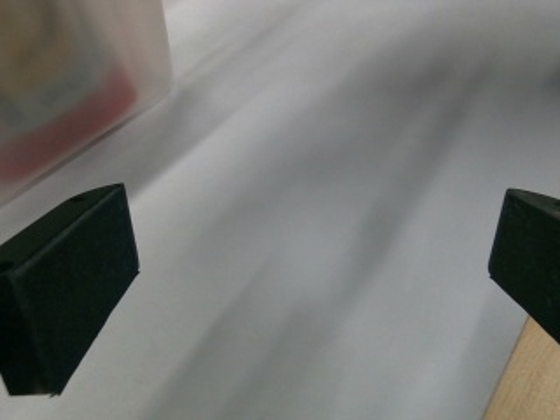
Question: Depth of the spot at (557, 336) from the viewer? No need to be exact. Tell me briefly.
Answer: I'd say 75 millimeters.

Question: How far do you reckon the spot at (49, 118) is from the spot at (462, 392)? No need to be exact. Tell me briefly.
Answer: About 186 millimeters apart.

Question: Which is farther away in this picture, the spot at (557, 289) or the spot at (462, 392)? Tell me briefly.
Answer: The spot at (462, 392) is farther.

Question: Q: distance between the spot at (448, 268) and the spot at (321, 34)? No need to be exact. Tell me briefly.
Answer: My estimate is 164 millimeters.

